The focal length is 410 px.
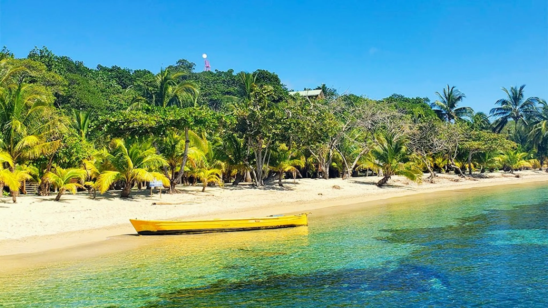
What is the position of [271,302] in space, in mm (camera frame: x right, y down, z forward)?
(-43, 2908, 8055)

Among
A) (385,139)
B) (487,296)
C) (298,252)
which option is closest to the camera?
(487,296)

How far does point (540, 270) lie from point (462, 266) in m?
1.72

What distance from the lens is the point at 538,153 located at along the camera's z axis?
59.2m

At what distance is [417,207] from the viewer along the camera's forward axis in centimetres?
2266

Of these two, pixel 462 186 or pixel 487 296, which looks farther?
pixel 462 186

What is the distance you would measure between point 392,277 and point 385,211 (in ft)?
39.9

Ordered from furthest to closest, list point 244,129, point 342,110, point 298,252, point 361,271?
1. point 342,110
2. point 244,129
3. point 298,252
4. point 361,271

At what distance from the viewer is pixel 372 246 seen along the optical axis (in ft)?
42.8

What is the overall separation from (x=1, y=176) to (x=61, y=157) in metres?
3.68

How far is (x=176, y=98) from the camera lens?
123ft

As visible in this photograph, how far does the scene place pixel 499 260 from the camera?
11008mm

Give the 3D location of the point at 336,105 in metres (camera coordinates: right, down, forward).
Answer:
(5.42, -4.26, 35.97)

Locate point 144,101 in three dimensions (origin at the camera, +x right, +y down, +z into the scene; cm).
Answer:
(-1124, -456, 3556)

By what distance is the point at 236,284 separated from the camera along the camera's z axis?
919cm

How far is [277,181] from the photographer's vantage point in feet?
113

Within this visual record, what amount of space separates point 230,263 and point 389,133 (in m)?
28.4

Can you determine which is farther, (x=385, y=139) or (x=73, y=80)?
(x=73, y=80)

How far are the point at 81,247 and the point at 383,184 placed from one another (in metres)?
25.7

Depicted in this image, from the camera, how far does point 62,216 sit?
625 inches

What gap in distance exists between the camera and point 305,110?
94.5ft

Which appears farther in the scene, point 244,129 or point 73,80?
point 73,80

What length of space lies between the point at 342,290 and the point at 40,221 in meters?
11.6
